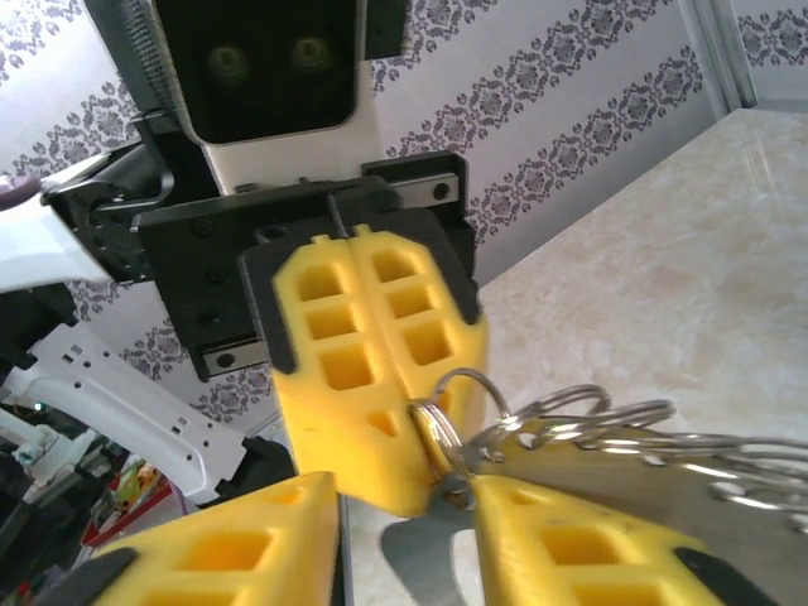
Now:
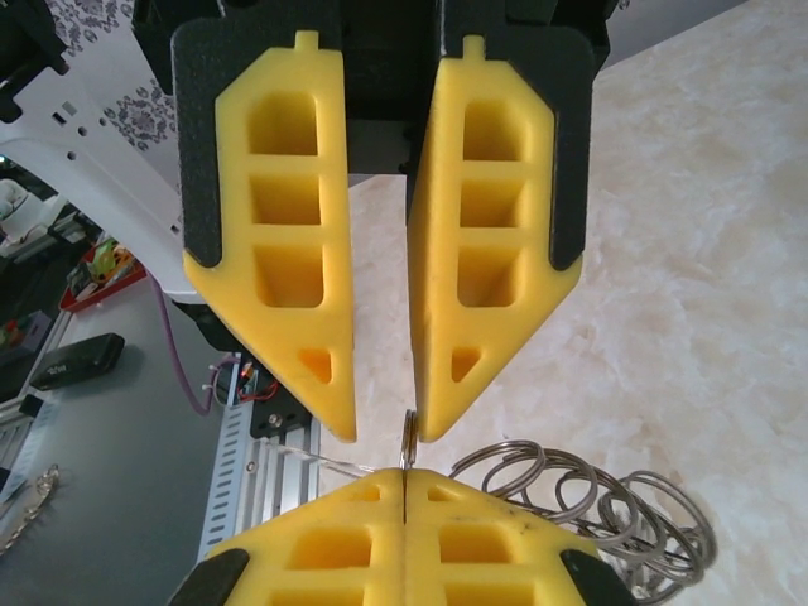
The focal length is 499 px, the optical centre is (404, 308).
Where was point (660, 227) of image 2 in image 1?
[641, 350]
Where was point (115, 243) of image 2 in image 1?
[140, 465]
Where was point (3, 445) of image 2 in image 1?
out of view
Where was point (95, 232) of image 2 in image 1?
[120, 461]
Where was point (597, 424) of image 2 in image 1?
hidden
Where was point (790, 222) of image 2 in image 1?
[752, 322]
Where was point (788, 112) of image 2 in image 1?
[717, 237]
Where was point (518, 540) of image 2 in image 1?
on the gripper
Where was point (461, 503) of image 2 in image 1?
on the gripper
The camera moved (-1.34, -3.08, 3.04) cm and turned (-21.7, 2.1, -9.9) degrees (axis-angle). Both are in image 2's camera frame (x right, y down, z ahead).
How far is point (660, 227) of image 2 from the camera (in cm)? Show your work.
Match in image 1: (641, 350)
Lens distortion: small
Without the rotation = (641, 350) rotated by (21.7, -2.1, 9.9) degrees = (630, 199)
Shift in x = 630 - 660 = -30 px
Pixels from centre = 630 - 404 = 226 px
Depth = (focal length * move right - pixels from centre * move ahead) / shift = (499 * (-1.34) - 226 * 3.04) / (-30) = (-668.66 - 687.04) / (-30) = -1355.7 / (-30) = 45.2 cm
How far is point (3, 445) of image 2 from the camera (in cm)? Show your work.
Match in image 1: out of view, so can't triangulate
Depth ≈ 73.1 cm
